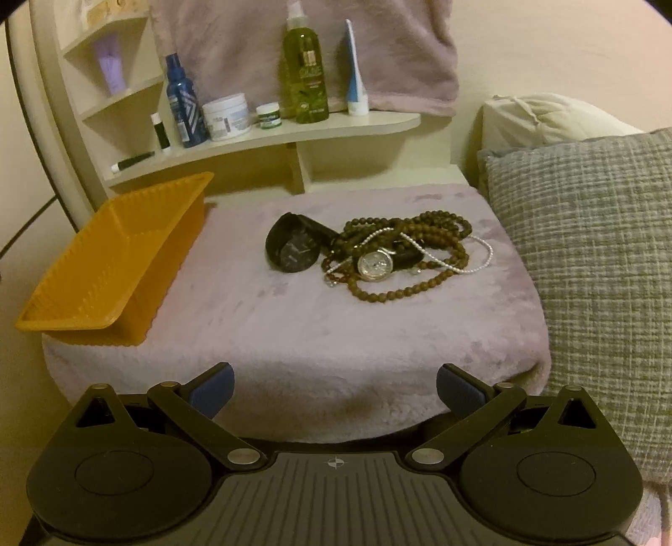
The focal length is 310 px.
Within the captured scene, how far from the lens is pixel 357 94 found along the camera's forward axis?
0.35 m

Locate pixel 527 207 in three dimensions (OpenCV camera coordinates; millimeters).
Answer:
(208, -86, 283)

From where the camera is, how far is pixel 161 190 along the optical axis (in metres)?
0.38

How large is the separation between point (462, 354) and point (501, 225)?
0.19 m

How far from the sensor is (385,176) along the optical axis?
449 mm

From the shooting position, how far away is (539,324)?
22.3 cm

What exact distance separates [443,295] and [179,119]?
0.42 meters

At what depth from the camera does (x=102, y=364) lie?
27.9 cm

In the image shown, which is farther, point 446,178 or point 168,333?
point 446,178

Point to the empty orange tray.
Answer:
(117, 269)

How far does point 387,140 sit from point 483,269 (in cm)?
26.8

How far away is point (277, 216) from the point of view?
0.39m

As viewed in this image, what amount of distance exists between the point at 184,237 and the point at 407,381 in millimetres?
289

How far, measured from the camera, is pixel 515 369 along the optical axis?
8.73 inches

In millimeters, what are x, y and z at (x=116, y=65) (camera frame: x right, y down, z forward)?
(-329, -337, 296)

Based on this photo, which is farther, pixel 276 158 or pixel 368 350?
pixel 276 158

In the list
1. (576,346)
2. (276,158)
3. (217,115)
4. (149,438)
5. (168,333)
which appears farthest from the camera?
(276,158)

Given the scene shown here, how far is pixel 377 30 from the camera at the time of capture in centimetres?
30.8
